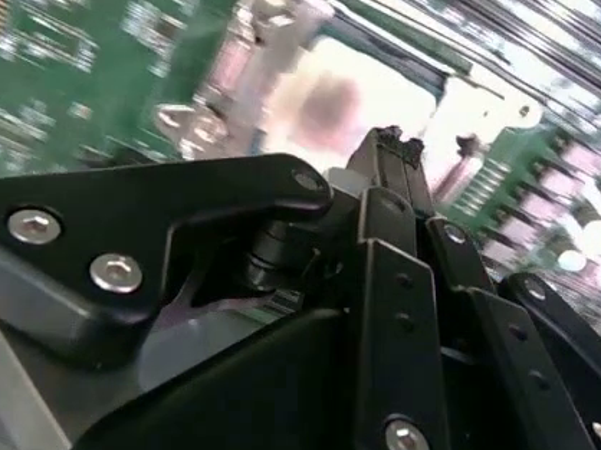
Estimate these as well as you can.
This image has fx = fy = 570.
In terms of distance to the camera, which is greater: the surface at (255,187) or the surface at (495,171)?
The surface at (495,171) lies farther out.
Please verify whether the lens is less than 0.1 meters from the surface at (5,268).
Yes.
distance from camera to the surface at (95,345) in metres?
That's 0.072 meters.
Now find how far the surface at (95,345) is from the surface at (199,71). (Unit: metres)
Straight line: 0.115 meters.
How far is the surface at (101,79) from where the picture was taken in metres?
Approximately 0.174 meters.
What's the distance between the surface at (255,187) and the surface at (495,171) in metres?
Looks like 0.105 meters.
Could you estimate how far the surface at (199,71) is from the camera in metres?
Looks like 0.170 meters.
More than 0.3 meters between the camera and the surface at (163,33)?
No.
